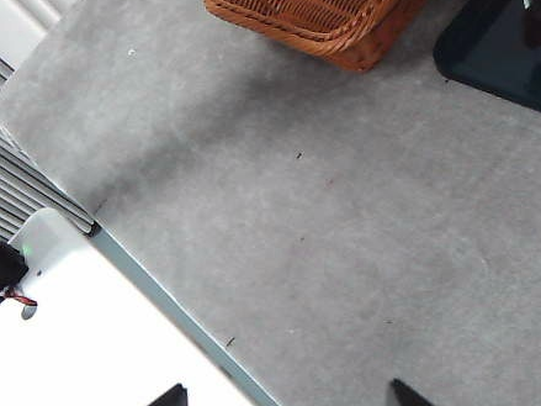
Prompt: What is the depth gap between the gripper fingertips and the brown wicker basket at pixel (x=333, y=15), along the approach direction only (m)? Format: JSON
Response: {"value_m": 0.421}

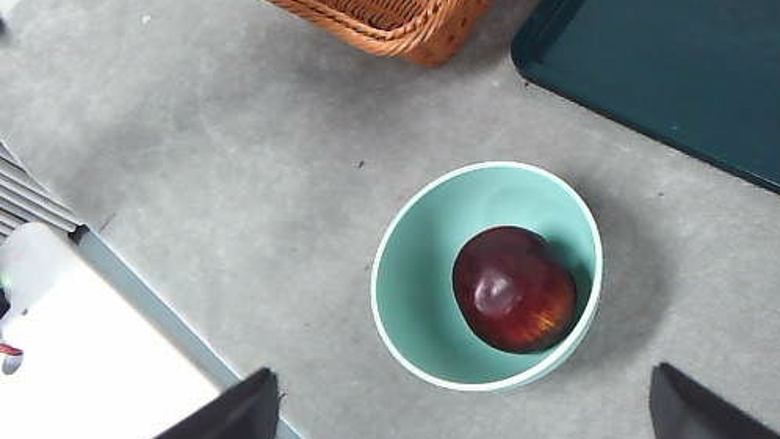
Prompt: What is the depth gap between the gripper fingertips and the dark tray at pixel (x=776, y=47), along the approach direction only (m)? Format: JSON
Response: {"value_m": 0.302}

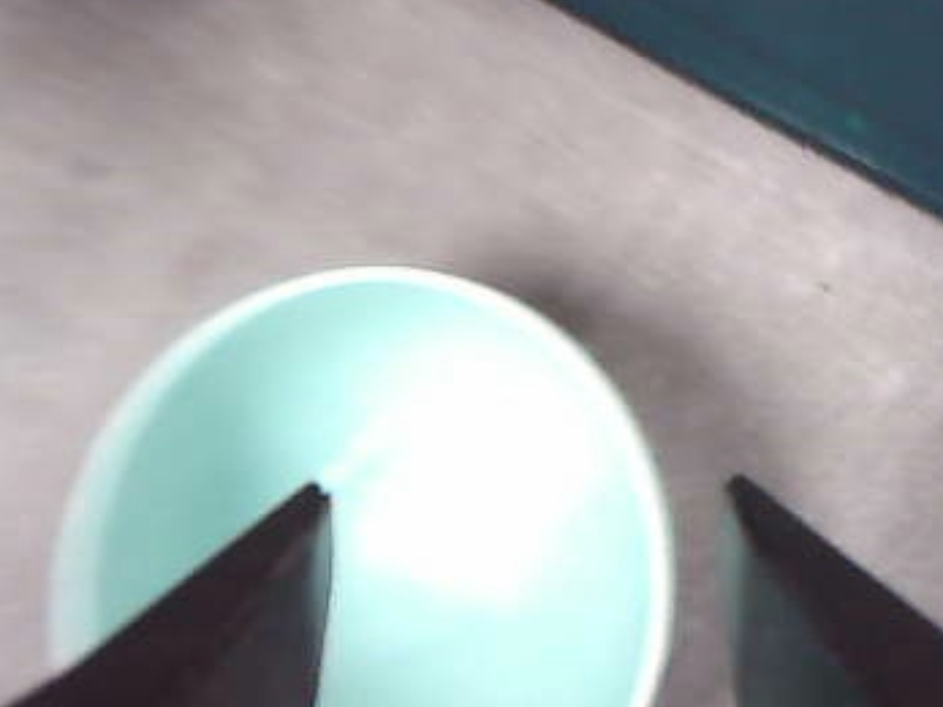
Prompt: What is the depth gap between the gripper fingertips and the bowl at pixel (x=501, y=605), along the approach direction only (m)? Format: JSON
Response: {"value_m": 0.124}

